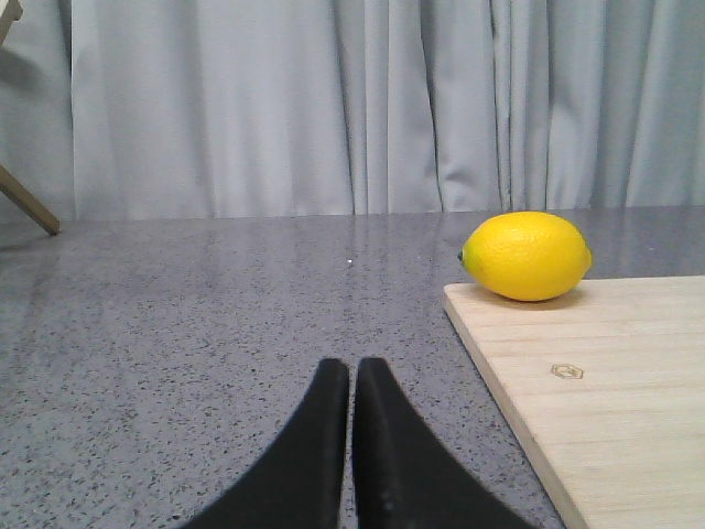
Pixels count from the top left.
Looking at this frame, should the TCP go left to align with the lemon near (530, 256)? No.
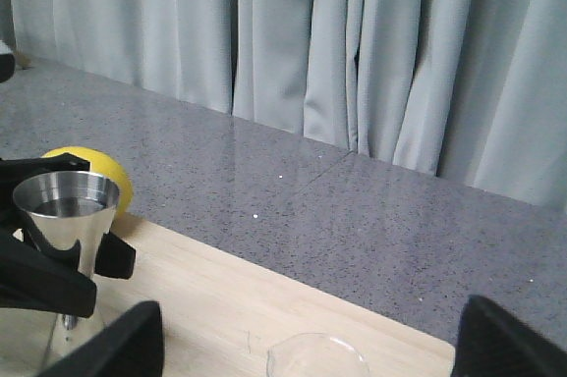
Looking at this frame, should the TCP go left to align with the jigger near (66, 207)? Yes.
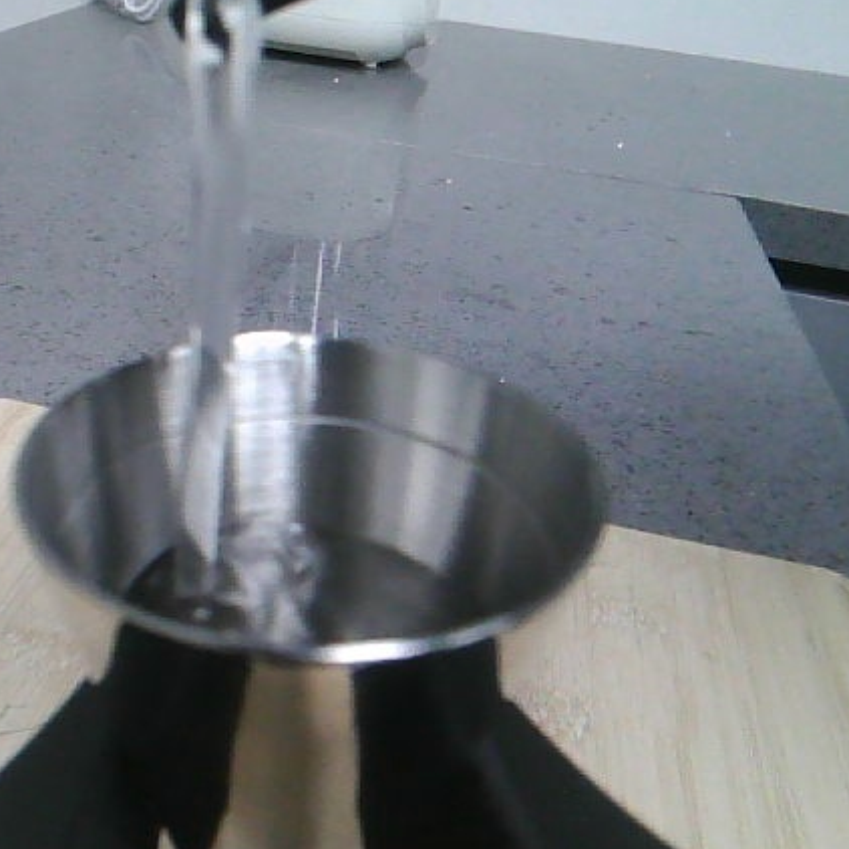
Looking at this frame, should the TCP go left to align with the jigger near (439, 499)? No.
